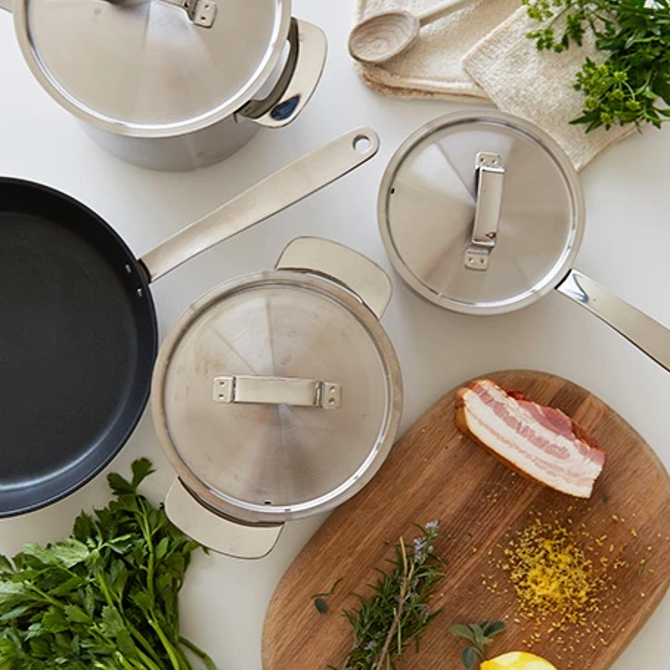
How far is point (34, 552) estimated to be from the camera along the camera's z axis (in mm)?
1016

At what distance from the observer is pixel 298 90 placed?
36.6 inches

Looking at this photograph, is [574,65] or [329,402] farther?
[574,65]

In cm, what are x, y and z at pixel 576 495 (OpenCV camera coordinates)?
(28, 19, 105)

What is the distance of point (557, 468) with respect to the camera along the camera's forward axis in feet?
3.43

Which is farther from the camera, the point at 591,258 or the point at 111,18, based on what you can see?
the point at 591,258

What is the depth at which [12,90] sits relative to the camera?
3.68ft

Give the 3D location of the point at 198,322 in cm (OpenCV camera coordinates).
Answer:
(-14, -1, 94)

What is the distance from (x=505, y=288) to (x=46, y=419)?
0.57 metres

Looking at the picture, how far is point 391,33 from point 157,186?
13.6 inches

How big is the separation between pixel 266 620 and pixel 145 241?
490 mm

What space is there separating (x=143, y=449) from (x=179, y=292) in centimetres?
20

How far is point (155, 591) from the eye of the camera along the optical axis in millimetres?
1063

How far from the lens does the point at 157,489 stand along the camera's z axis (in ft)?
3.60

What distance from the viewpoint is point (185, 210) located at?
111cm

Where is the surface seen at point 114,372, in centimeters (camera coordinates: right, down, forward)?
(-27, 5, 107)

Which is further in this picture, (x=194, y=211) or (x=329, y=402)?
(x=194, y=211)

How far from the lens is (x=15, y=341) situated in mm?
1067

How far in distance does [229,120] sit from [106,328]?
1.04 ft

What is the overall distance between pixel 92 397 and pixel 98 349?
59 millimetres

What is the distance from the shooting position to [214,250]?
1109 millimetres
